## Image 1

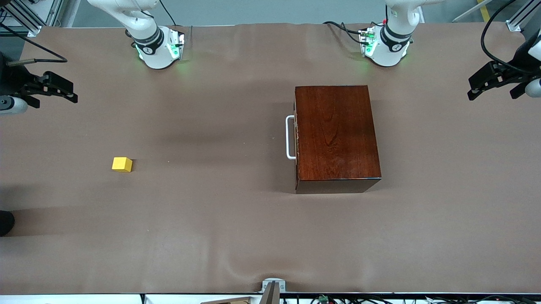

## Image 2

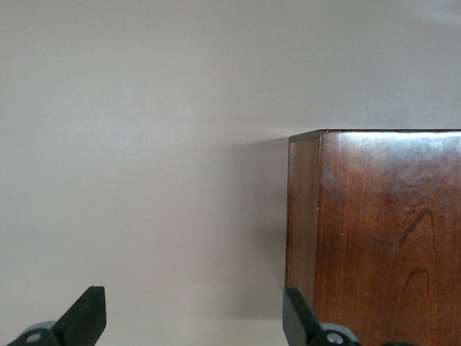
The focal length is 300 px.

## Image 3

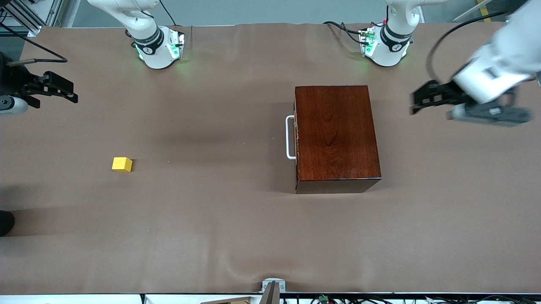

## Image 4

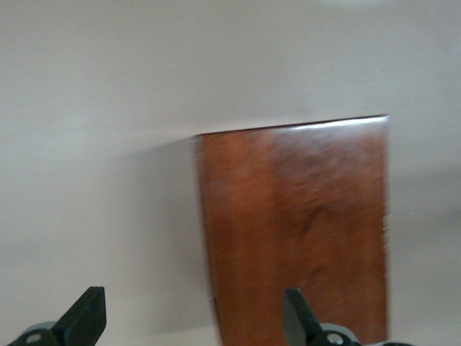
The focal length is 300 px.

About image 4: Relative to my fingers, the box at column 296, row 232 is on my right.
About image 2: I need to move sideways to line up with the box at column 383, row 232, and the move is 25.8 centimeters right.
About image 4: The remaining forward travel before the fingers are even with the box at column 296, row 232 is 25.4 centimeters.
